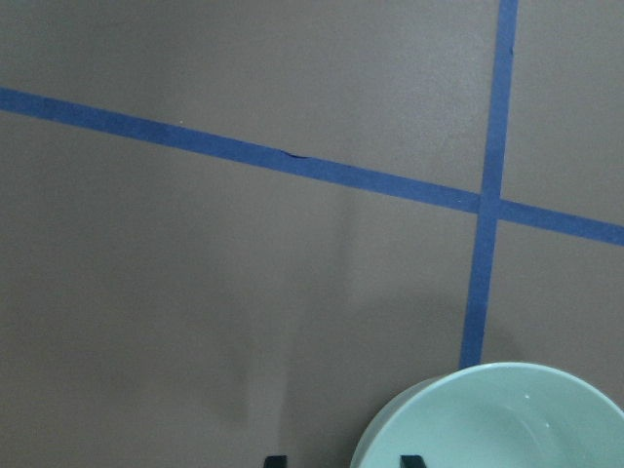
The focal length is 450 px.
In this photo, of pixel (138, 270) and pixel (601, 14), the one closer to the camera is pixel (138, 270).
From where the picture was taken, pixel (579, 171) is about 22.3 cm away.
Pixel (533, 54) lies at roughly 23.0 cm from the camera.
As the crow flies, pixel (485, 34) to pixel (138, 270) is 20.2 cm.
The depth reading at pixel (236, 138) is 20.6 cm.
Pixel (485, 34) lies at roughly 22.8 cm from the camera.
